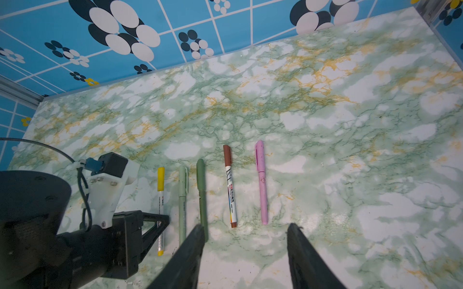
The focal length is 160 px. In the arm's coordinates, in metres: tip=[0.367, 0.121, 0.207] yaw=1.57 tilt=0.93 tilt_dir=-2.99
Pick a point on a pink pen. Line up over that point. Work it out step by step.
Pink pen: pixel (259, 146)
Going straight down, the gripper lands at: (266, 225)
Error right in the picture: about -0.003 m
Error up in the picture: about 0.126 m
Picture right, in the arm's axes = (cos(yaw), sin(yaw)) = (cos(1.57), sin(1.57)) = (0.001, 1.000)
Picture up, in the arm's axes = (-sin(yaw), cos(yaw)) = (-1.000, 0.001)
Move = error right * picture right + error up * picture up = -0.003 * (0.001, 1.000) + 0.126 * (-1.000, 0.001) = (-0.126, -0.003) m
Target = tip + move = (0.367, 0.121) + (-0.126, -0.003) = (0.241, 0.118) m
Distance to move = sqrt((-0.126)^2 + (-0.003)^2) = 0.126 m
Lined up before moving (within 0.02 m)? 0.126 >= 0.02, so no
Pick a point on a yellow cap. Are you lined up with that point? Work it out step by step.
Yellow cap: pixel (161, 169)
Going straight down, the gripper lands at: (266, 225)
Error right in the picture: about -0.206 m
Error up in the picture: about 0.098 m
Picture right, in the arm's axes = (cos(yaw), sin(yaw)) = (cos(1.57), sin(1.57)) = (0.001, 1.000)
Picture up, in the arm's axes = (-sin(yaw), cos(yaw)) = (-1.000, 0.001)
Move = error right * picture right + error up * picture up = -0.206 * (0.001, 1.000) + 0.098 * (-1.000, 0.001) = (-0.098, -0.206) m
Target = tip + move = (0.367, 0.121) + (-0.098, -0.206) = (0.269, -0.085) m
Distance to move = sqrt((-0.098)^2 + (-0.206)^2) = 0.228 m
Lined up (within 0.02 m)? 0.228 >= 0.02, so no
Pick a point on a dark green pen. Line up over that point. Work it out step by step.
Dark green pen: pixel (200, 165)
Going straight down, the gripper lands at: (266, 225)
Error right in the picture: about -0.122 m
Error up in the picture: about 0.101 m
Picture right, in the arm's axes = (cos(yaw), sin(yaw)) = (cos(1.57), sin(1.57)) = (0.001, 1.000)
Picture up, in the arm's axes = (-sin(yaw), cos(yaw)) = (-1.000, 0.001)
Move = error right * picture right + error up * picture up = -0.122 * (0.001, 1.000) + 0.101 * (-1.000, 0.001) = (-0.101, -0.122) m
Target = tip + move = (0.367, 0.121) + (-0.101, -0.122) = (0.266, -0.001) m
Distance to move = sqrt((-0.101)^2 + (-0.122)^2) = 0.158 m
Lined up before moving (within 0.02 m)? 0.158 >= 0.02, so no
